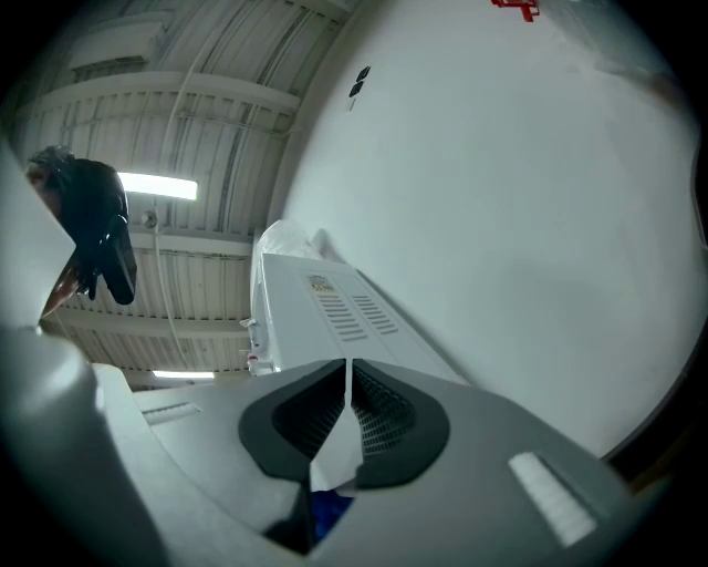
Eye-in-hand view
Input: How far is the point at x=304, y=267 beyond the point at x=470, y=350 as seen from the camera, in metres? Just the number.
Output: 0.150
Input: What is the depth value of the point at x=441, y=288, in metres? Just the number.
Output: 0.301
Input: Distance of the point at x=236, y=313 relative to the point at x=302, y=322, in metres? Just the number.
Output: 3.013
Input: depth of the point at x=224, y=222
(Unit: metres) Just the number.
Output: 1.807
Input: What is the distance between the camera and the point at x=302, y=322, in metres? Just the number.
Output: 0.235
